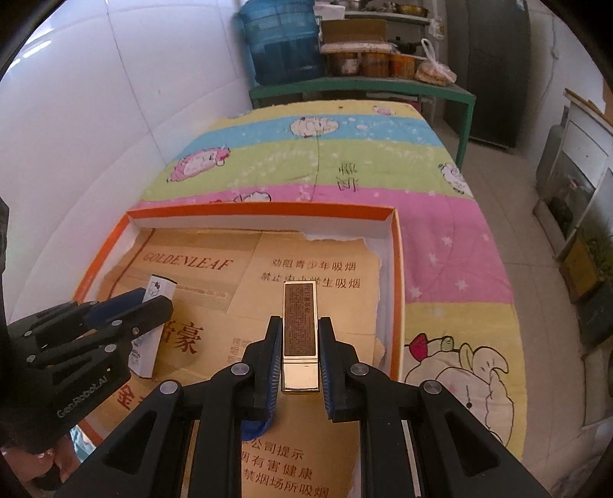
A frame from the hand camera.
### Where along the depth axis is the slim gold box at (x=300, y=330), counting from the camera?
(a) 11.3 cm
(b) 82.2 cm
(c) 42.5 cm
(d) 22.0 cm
(a)

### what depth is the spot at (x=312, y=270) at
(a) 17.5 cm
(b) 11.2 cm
(a)

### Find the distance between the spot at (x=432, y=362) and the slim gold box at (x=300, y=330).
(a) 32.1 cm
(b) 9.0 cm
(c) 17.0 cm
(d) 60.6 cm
(b)

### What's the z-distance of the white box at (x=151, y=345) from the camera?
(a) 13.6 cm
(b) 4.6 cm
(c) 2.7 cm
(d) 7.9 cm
(a)

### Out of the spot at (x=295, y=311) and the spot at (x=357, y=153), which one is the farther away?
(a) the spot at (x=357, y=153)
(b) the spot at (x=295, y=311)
(a)

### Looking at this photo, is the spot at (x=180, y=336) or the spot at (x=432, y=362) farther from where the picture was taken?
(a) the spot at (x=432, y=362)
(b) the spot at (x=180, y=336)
(b)

